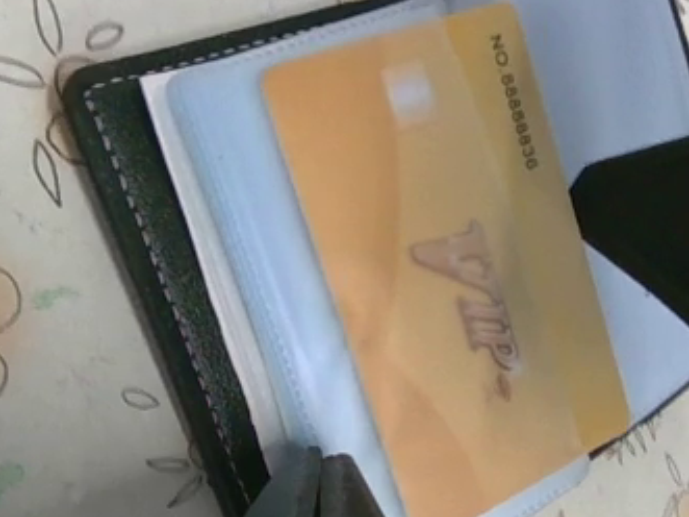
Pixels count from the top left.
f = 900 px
[INFO] the tan credit card at (409, 121) length: 0.08 metres.
